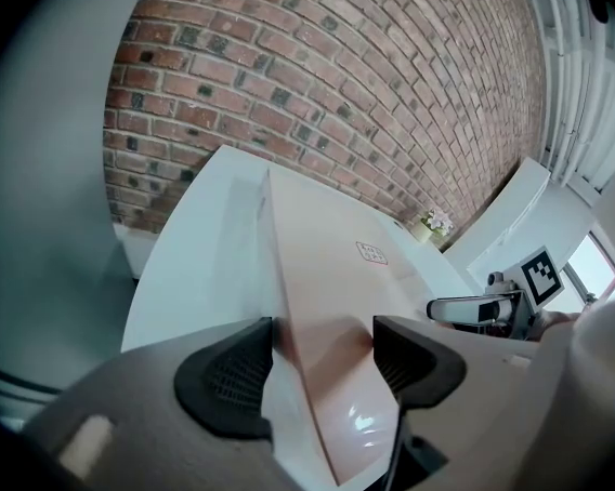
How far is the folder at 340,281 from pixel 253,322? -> around 6.1 cm
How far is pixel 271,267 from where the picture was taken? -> around 11.0 cm
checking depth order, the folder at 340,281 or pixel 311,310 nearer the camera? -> pixel 311,310
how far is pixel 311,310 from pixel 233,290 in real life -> around 8.7 cm
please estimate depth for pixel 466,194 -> around 78.9 cm
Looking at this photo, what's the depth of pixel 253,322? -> around 7.9 cm
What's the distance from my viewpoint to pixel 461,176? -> around 66.4 cm
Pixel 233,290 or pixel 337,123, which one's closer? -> pixel 233,290
